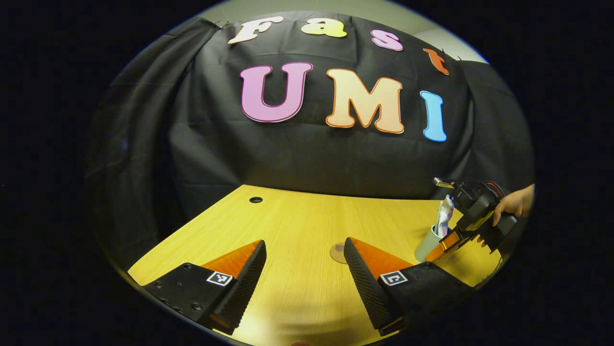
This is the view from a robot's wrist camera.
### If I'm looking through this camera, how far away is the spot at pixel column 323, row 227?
roughly 17.9 inches

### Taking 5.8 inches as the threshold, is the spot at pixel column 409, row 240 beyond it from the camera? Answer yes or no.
yes

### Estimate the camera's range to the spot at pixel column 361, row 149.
roughly 24.1 inches

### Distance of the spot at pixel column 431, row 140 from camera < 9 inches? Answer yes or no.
no

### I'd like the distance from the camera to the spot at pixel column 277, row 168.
roughly 26.3 inches

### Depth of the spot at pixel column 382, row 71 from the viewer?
roughly 19.0 inches

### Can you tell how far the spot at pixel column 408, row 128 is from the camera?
roughly 22.1 inches

